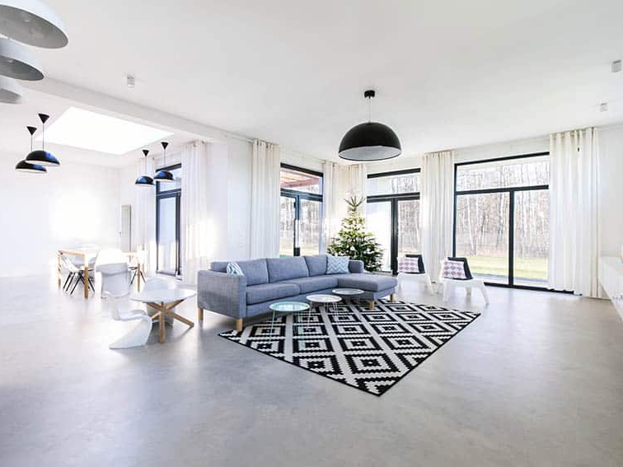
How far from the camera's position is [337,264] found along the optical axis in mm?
6068

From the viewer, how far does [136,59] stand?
3.87 meters

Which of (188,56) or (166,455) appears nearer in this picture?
(166,455)

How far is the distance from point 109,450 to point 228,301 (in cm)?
226

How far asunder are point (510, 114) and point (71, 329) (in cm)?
691

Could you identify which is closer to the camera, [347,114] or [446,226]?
[347,114]

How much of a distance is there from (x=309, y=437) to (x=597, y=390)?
7.37 ft

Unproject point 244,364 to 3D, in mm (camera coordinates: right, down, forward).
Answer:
(-592, 1156, 2976)

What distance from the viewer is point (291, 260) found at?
5.52 metres

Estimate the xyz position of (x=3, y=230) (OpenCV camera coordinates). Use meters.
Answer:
(-7.49, -0.08, 8.23)

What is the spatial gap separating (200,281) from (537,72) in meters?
4.92

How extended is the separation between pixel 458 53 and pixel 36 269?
34.1ft

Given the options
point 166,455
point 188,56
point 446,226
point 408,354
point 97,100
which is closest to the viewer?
point 166,455

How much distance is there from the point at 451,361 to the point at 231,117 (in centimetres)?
500

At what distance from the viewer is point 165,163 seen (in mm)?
8449

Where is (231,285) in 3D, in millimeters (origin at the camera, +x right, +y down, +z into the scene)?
(-947, 619, 4021)

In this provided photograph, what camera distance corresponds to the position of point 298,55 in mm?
3725

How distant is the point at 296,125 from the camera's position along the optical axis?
621cm

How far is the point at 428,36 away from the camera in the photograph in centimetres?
331

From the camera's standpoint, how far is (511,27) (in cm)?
315

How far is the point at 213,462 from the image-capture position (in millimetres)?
1717

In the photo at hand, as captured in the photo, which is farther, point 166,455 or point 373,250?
point 373,250

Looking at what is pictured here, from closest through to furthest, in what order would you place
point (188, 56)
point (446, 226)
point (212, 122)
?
1. point (188, 56)
2. point (212, 122)
3. point (446, 226)
